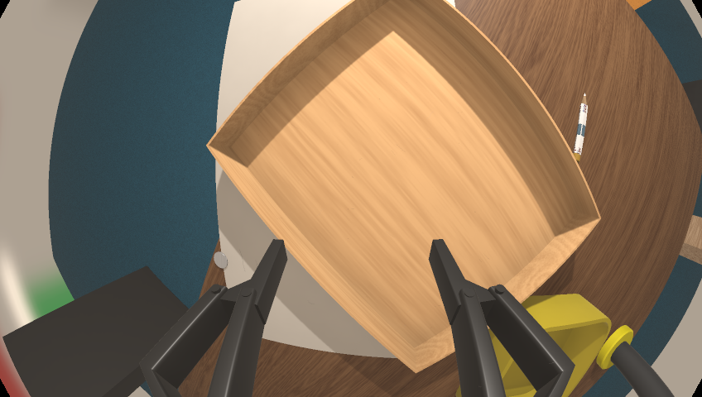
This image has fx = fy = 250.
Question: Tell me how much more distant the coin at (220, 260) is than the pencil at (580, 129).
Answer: Around 88 mm

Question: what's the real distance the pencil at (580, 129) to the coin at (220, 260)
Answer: Around 447 mm

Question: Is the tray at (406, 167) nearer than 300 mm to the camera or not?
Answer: Yes

